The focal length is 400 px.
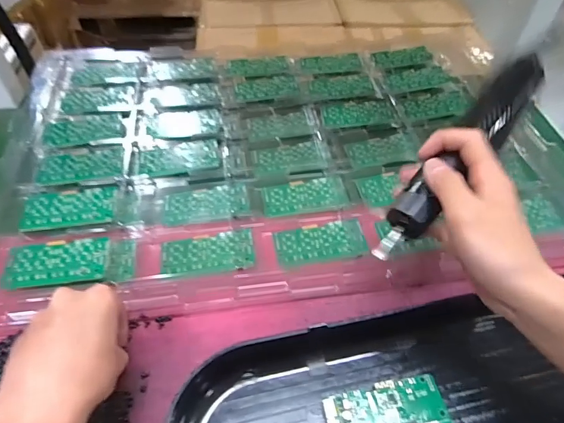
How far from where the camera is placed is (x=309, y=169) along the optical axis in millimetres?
493

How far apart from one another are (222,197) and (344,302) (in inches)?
7.20

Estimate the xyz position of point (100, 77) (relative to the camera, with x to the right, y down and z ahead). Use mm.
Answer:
(-264, -195, 607)

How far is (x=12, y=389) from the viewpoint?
229 mm

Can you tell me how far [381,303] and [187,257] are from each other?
197 millimetres

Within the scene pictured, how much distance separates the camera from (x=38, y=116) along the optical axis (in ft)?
1.766

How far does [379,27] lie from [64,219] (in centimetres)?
152.6

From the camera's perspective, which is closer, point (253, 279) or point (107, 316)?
point (107, 316)

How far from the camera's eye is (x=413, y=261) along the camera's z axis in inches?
15.58

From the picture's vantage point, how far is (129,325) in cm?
36.1

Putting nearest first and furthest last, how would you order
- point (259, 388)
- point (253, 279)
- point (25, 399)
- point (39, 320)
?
point (25, 399) < point (39, 320) < point (259, 388) < point (253, 279)

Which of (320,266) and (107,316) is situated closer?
(107,316)

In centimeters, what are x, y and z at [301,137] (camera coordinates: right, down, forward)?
(2.7, -9.7, 54.3)

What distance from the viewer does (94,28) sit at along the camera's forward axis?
210.8 centimetres

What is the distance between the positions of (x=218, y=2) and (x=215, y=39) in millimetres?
291

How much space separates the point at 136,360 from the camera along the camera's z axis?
0.343m

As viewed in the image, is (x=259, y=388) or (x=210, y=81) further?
(x=210, y=81)

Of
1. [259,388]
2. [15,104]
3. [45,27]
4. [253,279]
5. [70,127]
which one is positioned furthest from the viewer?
[45,27]

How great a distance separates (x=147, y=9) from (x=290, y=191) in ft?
7.226

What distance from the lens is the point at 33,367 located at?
23.6 cm

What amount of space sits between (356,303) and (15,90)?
0.550m

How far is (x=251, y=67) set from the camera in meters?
0.633

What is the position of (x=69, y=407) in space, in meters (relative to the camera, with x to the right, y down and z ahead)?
(-0.122, 0.113, 0.228)
